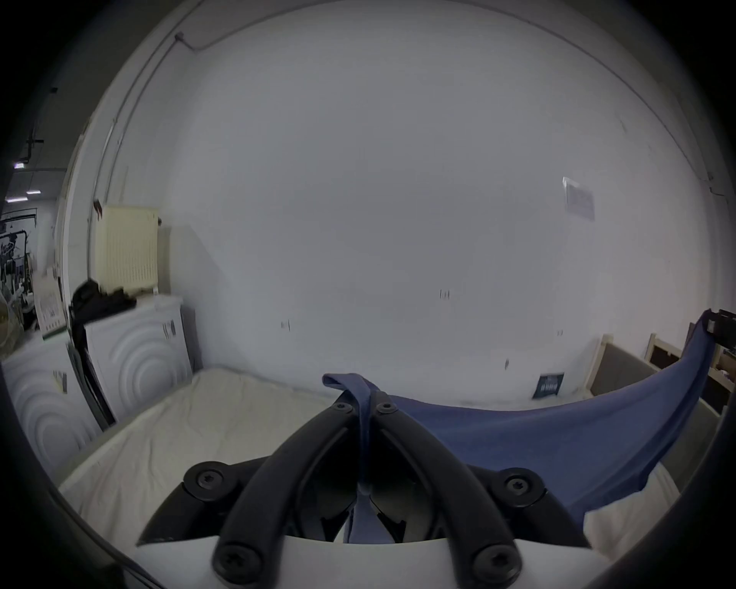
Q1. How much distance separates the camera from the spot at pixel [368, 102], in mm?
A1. It's about 672 millimeters away.

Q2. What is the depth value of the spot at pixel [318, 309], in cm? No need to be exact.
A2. It's roughly 85 centimeters from the lens.

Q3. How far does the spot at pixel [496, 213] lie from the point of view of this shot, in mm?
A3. I'd estimate 697 millimeters.

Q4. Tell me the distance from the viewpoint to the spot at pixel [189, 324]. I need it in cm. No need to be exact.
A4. Close to 99 centimeters.

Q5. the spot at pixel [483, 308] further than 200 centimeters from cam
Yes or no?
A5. No.

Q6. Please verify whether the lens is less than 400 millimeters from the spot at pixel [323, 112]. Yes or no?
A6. No.

